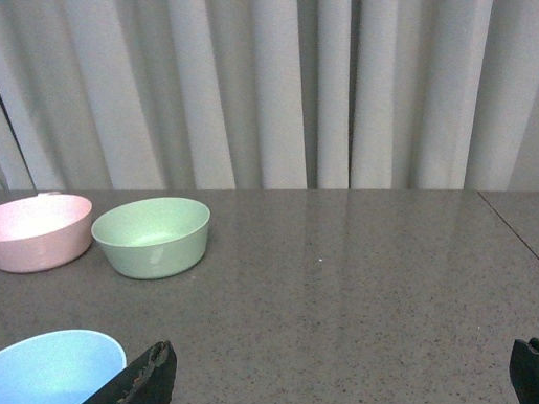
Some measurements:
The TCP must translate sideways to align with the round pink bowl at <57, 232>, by 10 in to the left.
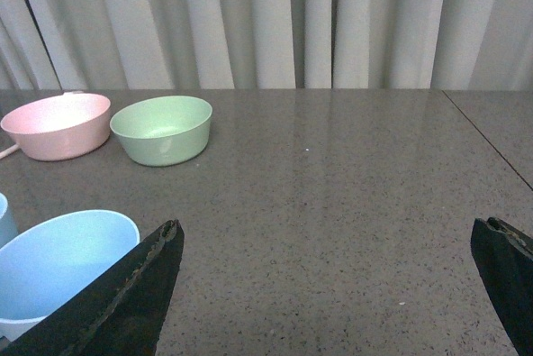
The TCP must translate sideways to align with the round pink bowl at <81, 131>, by 10 in to the left.
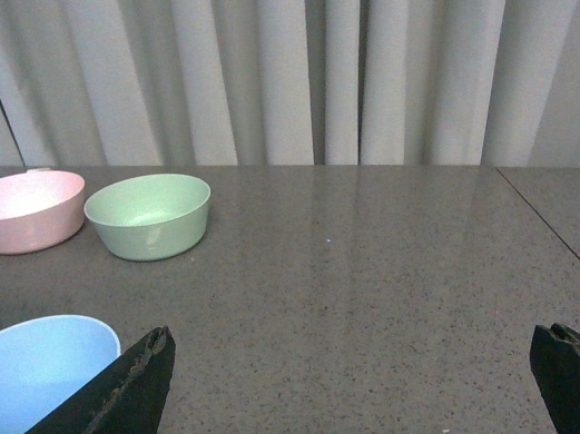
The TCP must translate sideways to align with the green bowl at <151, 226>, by 6 in to the left.
